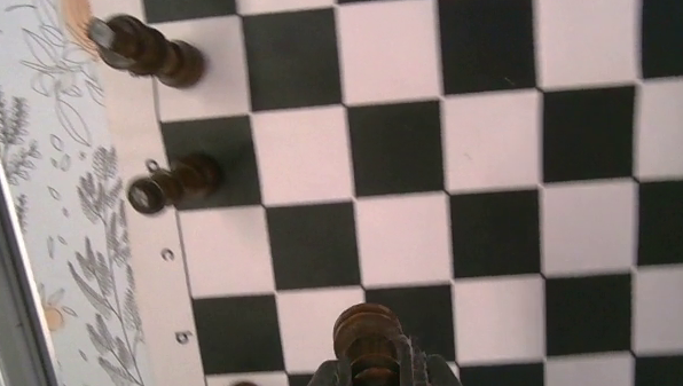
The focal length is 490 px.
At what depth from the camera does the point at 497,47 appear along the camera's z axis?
0.183m

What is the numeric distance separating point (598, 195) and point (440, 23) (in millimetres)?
91

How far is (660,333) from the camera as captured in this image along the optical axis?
19.3 cm

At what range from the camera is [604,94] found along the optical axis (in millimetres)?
181

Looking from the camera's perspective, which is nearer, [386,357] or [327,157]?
[386,357]

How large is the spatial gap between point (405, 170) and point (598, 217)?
0.079m

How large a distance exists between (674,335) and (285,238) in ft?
0.546

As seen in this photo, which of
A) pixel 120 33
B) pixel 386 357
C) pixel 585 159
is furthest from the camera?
pixel 585 159

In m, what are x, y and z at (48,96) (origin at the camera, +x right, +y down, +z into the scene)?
(-0.118, -0.039, 0.207)

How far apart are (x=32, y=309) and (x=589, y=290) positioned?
246mm

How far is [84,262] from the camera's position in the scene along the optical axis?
217mm

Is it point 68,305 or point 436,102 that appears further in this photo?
point 68,305

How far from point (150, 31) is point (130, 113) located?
54 millimetres

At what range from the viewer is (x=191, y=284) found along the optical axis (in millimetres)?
212

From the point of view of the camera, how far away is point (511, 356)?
0.201 metres

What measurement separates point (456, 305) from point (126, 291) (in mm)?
142

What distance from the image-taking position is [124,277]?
0.216 meters

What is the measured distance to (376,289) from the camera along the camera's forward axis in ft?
0.667

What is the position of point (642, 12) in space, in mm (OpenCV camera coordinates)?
(111, -67, 175)

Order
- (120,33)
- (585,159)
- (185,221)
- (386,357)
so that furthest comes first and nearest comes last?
(185,221)
(585,159)
(120,33)
(386,357)

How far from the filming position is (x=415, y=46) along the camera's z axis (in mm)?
186

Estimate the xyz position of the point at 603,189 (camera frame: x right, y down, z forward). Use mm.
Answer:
(103, -1, 187)
